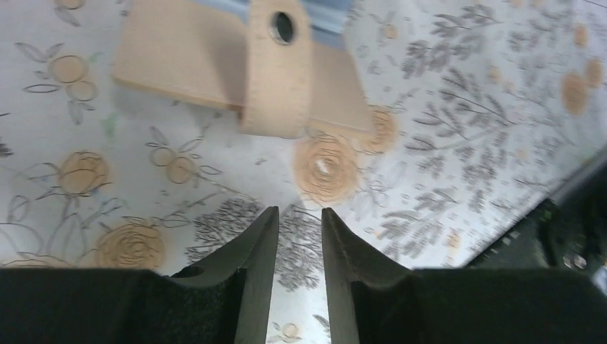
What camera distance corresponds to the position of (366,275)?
7.1 cm

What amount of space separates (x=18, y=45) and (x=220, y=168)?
0.092 metres

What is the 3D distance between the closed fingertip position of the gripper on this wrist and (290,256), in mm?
31

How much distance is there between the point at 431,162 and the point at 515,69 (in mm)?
119

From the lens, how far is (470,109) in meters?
0.223

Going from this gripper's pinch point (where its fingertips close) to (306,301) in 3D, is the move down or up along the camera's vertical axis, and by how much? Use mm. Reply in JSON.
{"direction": "down", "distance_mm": 51}

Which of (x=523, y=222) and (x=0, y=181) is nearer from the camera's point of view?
(x=0, y=181)

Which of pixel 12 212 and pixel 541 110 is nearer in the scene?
pixel 12 212

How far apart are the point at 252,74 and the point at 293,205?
90mm

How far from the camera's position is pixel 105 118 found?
133mm

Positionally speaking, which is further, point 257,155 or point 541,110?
point 541,110

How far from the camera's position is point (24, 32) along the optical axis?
0.403 ft

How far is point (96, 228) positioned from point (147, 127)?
0.049 meters

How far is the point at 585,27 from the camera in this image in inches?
11.21

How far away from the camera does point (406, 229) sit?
19.8cm

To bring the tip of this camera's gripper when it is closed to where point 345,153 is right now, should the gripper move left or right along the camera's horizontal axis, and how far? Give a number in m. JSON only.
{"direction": "right", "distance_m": 0.026}

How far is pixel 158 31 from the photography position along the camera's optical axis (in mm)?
112

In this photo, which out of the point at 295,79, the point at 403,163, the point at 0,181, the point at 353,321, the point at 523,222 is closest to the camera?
the point at 353,321

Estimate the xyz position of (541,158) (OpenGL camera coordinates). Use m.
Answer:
(0.199, 0.014, -0.256)

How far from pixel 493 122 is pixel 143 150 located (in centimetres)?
23.8

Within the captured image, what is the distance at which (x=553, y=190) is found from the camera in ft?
0.861

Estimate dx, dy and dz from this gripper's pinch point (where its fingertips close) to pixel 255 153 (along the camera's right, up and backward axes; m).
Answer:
(-0.023, 0.030, -0.010)

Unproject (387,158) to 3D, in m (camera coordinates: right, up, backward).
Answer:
(0.052, 0.010, -0.193)

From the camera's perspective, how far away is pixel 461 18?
22.1cm

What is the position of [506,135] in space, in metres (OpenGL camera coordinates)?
(0.157, 0.031, -0.238)

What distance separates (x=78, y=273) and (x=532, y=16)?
34.0 centimetres

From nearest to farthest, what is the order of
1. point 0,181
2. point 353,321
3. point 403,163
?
point 353,321, point 0,181, point 403,163
